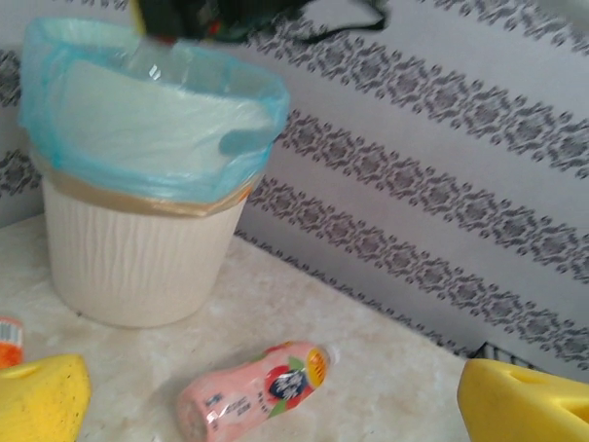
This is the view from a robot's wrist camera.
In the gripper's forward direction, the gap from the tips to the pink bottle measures 7.2 inches.
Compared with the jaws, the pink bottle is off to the left.
